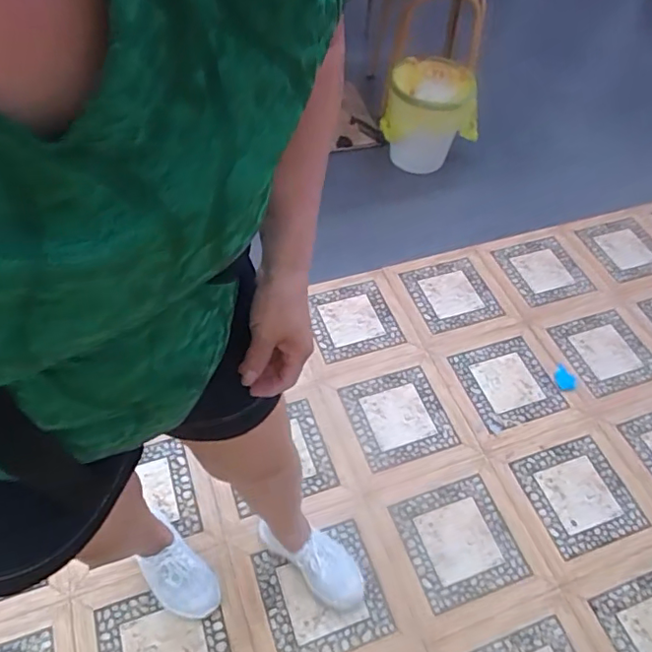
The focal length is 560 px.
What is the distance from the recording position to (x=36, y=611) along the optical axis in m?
1.03

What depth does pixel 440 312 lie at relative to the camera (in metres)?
1.49

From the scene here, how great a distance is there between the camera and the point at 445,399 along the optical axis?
1339mm

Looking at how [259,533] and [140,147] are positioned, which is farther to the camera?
[259,533]

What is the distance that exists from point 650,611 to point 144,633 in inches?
37.59

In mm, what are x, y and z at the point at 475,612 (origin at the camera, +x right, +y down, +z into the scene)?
(285, 547, 1078)

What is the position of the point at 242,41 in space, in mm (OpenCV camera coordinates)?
(-38, -130, 258)

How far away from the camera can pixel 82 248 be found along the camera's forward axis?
0.24 m

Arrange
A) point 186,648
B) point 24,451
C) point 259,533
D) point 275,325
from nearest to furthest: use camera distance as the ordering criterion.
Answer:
point 24,451
point 275,325
point 186,648
point 259,533

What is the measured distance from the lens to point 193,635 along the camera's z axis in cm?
101.4

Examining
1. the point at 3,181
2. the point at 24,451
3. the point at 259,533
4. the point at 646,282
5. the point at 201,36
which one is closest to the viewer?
the point at 3,181

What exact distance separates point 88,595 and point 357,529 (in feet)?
1.72

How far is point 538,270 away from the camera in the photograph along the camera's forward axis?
1.62 m

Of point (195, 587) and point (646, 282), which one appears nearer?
point (195, 587)

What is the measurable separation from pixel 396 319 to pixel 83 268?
127.0cm

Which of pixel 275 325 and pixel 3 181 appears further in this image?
pixel 275 325

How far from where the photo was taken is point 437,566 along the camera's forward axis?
1124 mm

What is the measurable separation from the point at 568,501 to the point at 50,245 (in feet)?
4.07

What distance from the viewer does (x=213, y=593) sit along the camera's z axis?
41.24 inches

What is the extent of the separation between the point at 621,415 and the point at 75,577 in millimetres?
1234

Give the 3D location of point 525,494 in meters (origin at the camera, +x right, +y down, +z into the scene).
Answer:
(0.430, 0.364, 1.213)

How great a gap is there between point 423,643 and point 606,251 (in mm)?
1235

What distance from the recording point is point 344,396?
4.437ft
